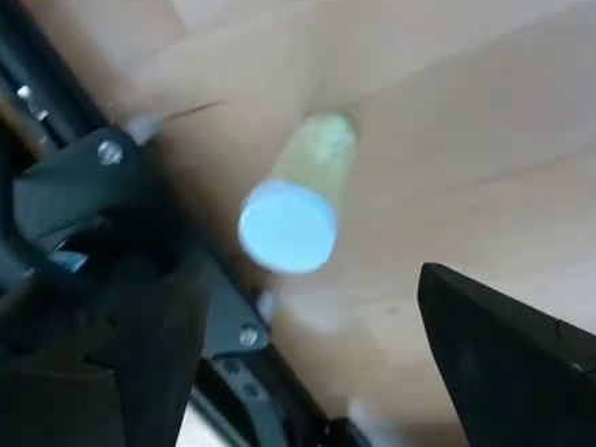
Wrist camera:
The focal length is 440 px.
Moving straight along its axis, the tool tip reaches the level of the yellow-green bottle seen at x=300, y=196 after 0.016 m.
